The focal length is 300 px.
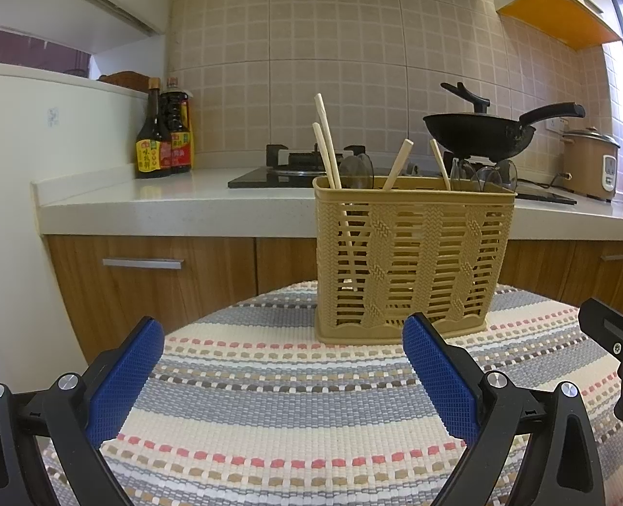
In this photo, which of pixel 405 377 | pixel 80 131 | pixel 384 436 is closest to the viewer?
pixel 384 436

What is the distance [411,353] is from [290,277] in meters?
0.31

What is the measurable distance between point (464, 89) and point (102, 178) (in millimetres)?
864

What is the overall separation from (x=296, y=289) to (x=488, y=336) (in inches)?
9.35

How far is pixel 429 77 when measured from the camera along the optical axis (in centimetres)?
82.5

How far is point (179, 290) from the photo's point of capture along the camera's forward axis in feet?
1.37

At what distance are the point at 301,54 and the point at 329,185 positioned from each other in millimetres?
770

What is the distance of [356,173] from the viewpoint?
0.27 m

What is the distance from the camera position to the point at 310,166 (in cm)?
61.6

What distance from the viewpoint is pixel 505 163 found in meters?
0.61

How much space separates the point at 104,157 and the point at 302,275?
21.65 inches

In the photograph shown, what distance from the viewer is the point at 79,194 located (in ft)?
1.46

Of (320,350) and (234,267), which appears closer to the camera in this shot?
(320,350)

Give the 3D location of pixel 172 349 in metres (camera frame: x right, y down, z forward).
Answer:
(-0.132, 0.096, 0.256)

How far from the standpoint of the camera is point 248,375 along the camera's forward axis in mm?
234

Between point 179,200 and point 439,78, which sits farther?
point 439,78

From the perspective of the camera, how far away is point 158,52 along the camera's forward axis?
0.73m

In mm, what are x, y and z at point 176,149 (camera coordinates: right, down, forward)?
(-371, -284, 727)

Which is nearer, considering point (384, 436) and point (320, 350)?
point (384, 436)

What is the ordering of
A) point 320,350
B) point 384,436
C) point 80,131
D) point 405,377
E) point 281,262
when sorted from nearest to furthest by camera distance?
point 384,436
point 405,377
point 320,350
point 281,262
point 80,131

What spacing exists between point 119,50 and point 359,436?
1.23 m

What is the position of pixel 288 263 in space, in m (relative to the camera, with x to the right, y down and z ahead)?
(-0.030, 0.014, 0.404)

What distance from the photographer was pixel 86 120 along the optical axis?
0.46 m
